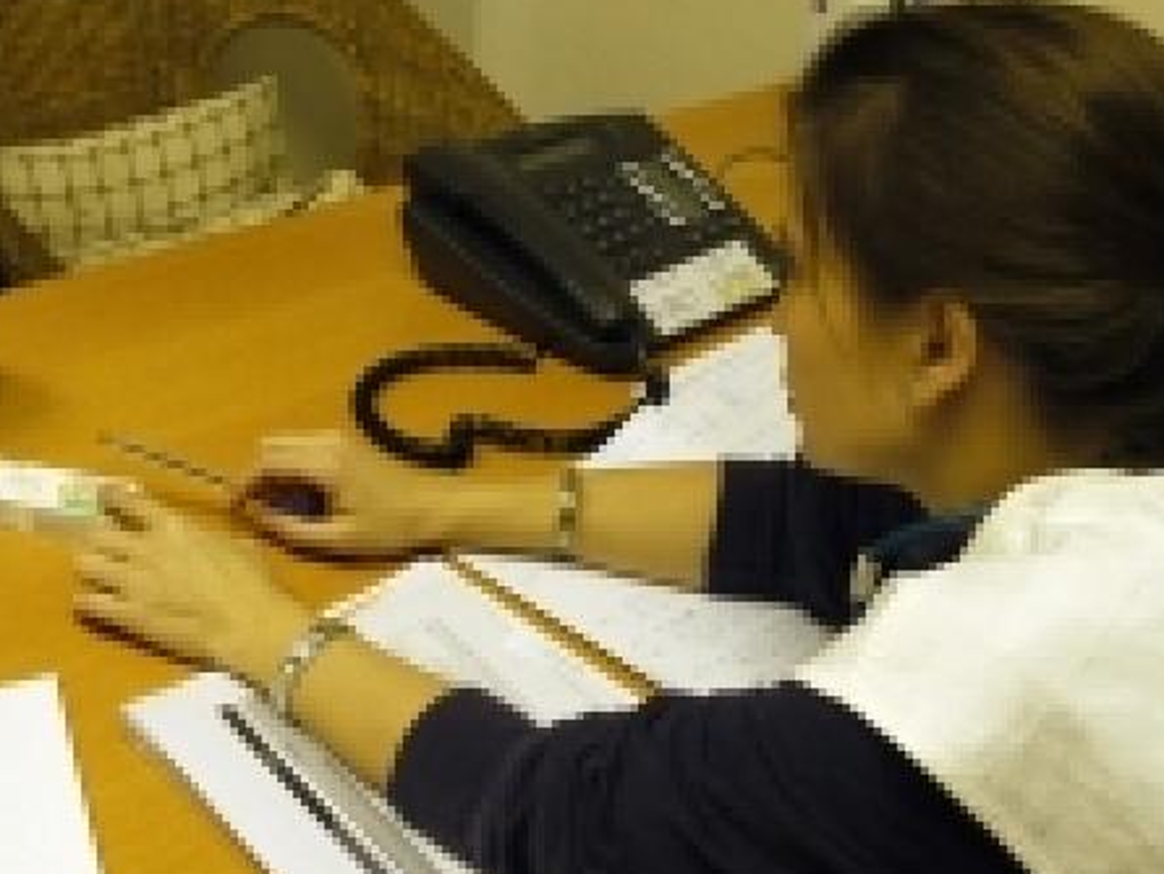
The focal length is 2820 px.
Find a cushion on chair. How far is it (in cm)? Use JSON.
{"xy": [139, 181], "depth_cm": 201.1}
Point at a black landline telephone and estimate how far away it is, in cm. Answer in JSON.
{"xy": [584, 239], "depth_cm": 165.1}
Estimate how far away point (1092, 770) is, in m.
1.17
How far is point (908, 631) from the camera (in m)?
1.19
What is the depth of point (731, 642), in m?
1.42
